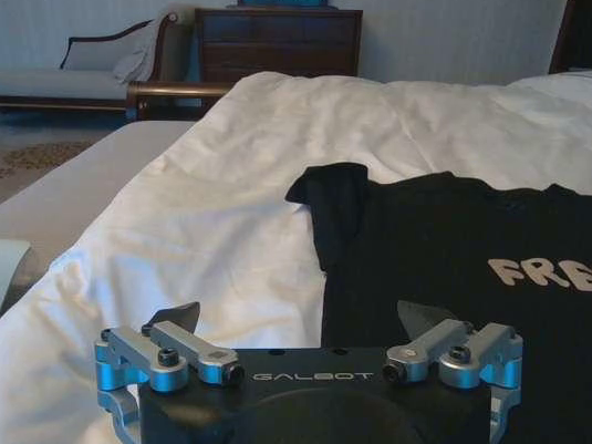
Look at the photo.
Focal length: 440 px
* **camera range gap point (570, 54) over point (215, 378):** 3.1 m
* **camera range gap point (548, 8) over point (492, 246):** 2.8 m
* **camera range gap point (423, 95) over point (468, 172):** 0.6 m
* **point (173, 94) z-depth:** 1.8 m
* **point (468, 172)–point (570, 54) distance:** 3.2 m
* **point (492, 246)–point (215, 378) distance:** 0.5 m
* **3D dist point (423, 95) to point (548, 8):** 2.7 m
